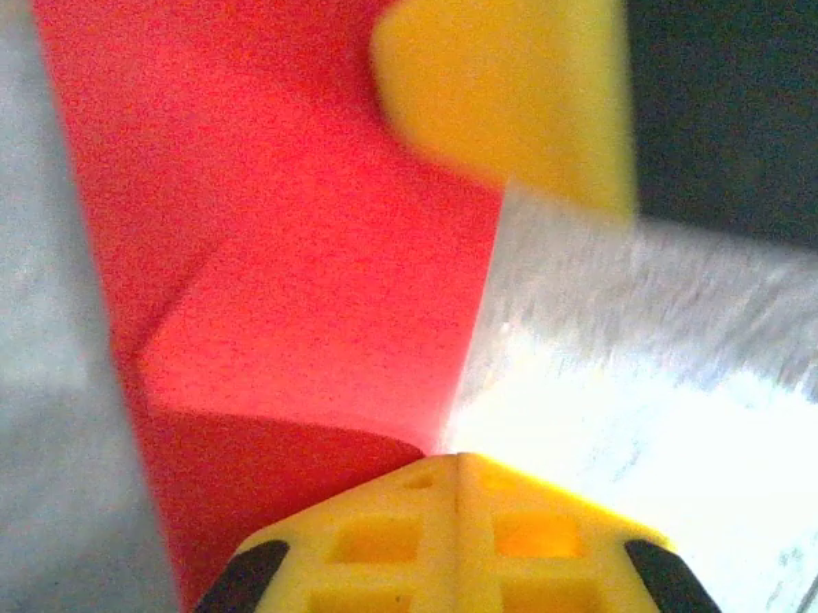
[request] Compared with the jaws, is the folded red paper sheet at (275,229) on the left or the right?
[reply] Left.
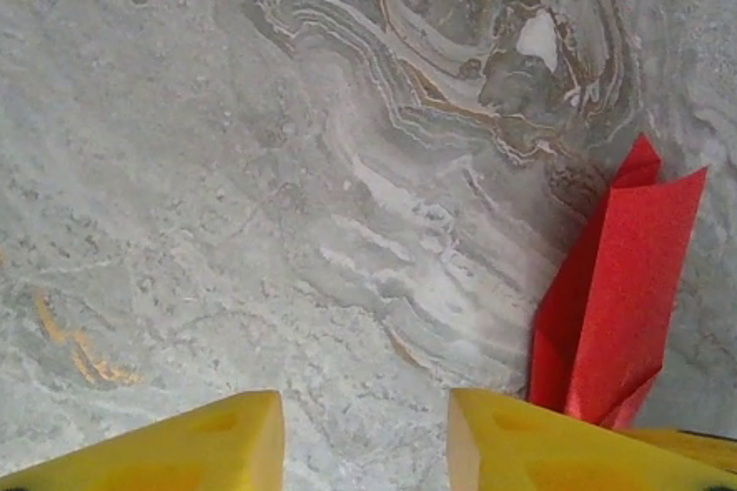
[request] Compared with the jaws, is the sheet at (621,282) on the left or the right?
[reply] Right.
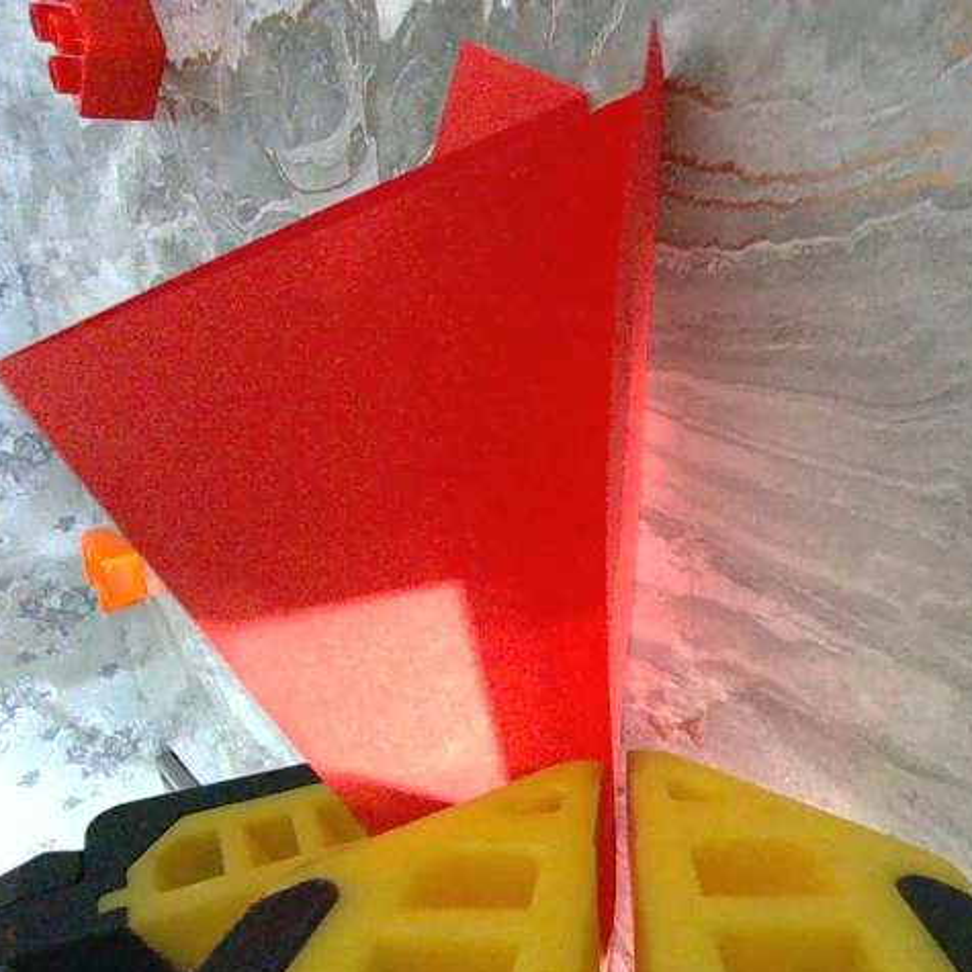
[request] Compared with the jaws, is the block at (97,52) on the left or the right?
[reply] Left.
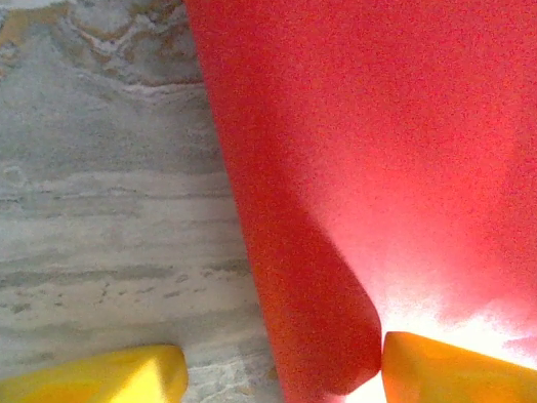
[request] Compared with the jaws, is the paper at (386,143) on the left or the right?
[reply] Right.
